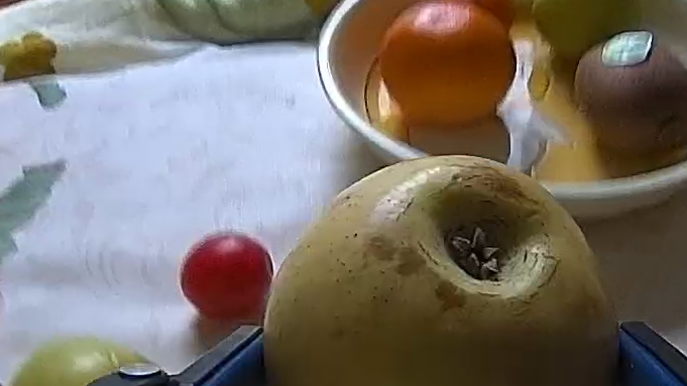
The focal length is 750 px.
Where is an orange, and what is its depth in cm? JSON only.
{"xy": [444, 52], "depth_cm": 29.6}
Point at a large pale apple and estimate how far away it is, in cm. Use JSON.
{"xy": [439, 348], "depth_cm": 10.8}
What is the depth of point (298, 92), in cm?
34.8
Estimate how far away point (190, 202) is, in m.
0.291
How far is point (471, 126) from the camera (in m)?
0.318
